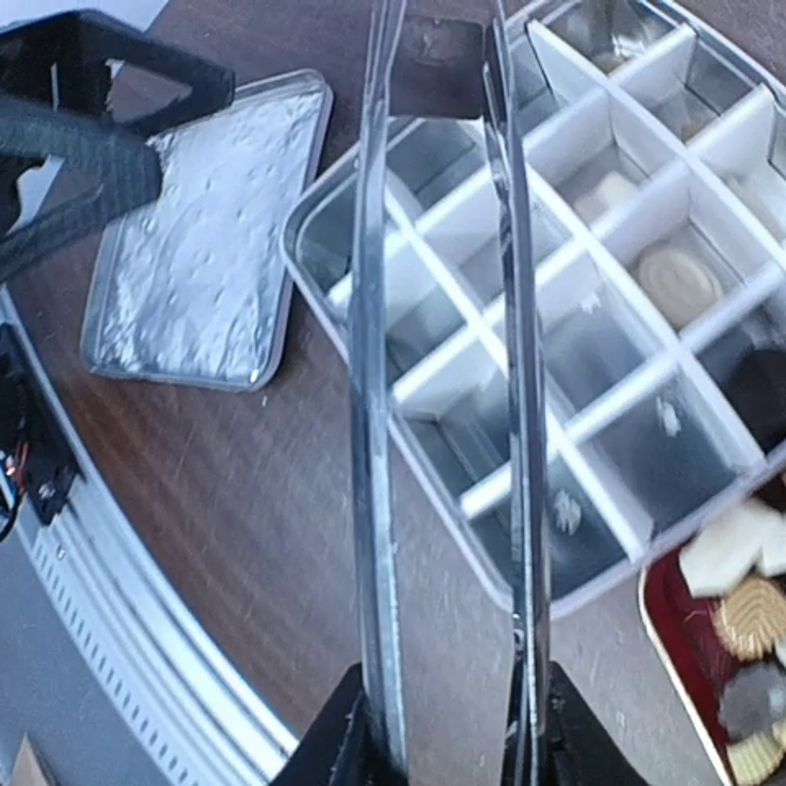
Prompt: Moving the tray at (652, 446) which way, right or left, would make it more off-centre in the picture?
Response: right

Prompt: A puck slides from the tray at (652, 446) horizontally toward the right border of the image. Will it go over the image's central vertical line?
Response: no

